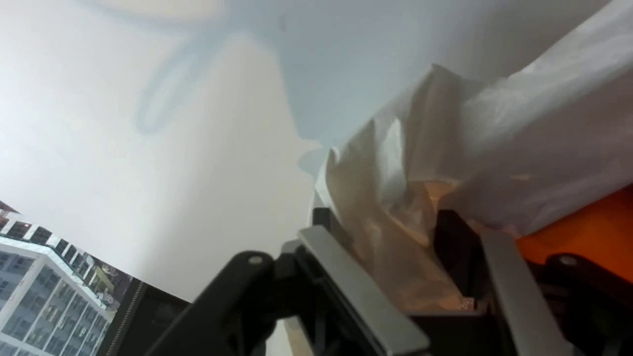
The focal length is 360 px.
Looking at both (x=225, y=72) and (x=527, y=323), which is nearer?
(x=527, y=323)

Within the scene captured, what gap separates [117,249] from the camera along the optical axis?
0.381 meters

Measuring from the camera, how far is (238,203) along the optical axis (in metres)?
0.259

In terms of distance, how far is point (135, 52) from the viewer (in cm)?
16.4

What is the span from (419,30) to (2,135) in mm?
268

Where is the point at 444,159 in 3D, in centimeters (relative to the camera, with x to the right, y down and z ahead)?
(5.2, -0.8, 14.9)

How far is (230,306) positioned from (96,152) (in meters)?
0.196

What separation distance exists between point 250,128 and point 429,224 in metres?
0.103

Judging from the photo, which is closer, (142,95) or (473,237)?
(473,237)

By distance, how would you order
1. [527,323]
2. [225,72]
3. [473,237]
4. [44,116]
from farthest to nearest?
1. [44,116]
2. [225,72]
3. [473,237]
4. [527,323]

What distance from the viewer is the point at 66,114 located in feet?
0.686

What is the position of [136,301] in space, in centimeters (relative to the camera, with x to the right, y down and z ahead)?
(-50.3, 33.7, 100.3)

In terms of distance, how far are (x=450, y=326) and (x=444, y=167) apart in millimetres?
76

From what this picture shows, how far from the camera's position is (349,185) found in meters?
0.151

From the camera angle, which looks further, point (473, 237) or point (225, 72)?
point (225, 72)

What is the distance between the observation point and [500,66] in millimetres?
139

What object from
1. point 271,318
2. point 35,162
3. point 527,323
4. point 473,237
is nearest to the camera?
point 527,323

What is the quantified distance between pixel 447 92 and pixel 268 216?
0.537 feet

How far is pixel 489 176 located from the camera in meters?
0.150

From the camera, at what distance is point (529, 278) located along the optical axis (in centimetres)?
10.2

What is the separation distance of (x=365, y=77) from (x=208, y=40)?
67mm

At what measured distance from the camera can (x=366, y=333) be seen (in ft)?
0.259

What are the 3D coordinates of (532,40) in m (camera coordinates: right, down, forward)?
(0.076, -0.050, 0.129)
